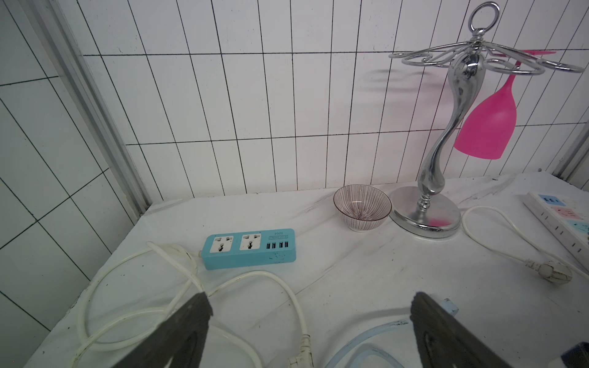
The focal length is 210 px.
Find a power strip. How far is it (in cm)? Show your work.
Position in the image: (252, 248)
Opposite edges: (200, 252), (295, 245)
Span in the image = √((295 - 200)² + (252 - 245)²) = 95 px
True span ≈ 15.5 cm
Depth = focal length · true span / span in the image = 210 · 15.5 / 95 = 34.3 cm
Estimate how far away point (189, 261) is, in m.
0.354
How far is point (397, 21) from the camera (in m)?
0.385
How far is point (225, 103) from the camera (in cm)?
42.5
